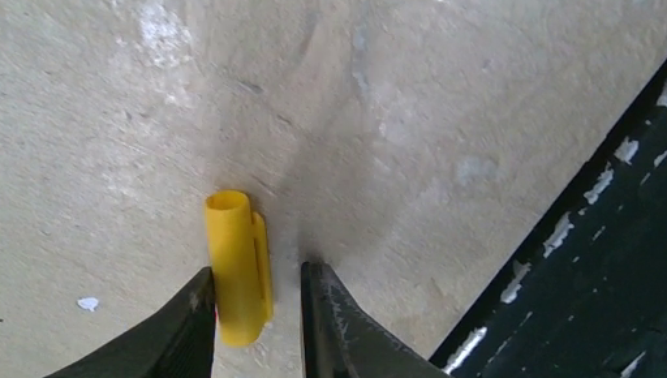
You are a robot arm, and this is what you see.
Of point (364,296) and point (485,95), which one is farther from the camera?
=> Point (364,296)
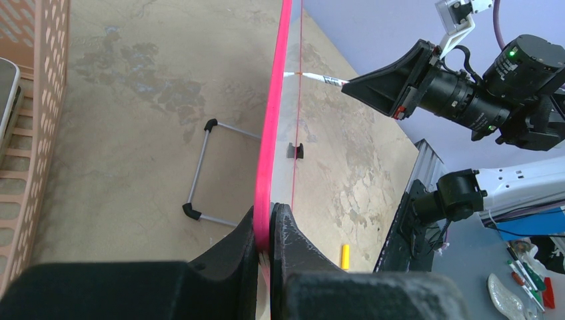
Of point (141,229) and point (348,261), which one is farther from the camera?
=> Point (348,261)
